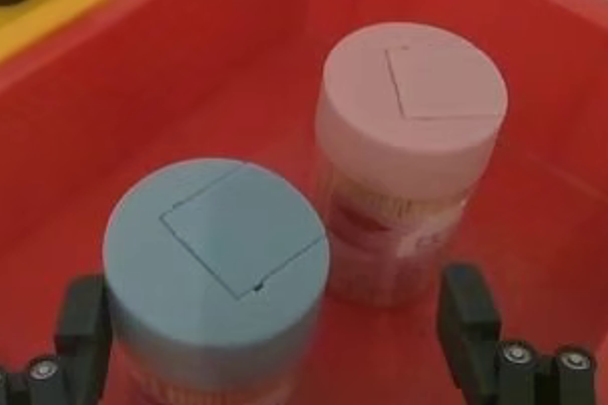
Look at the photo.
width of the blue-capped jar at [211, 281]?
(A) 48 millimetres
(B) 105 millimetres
A
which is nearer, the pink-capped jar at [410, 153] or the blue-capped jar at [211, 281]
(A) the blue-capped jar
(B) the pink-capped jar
A
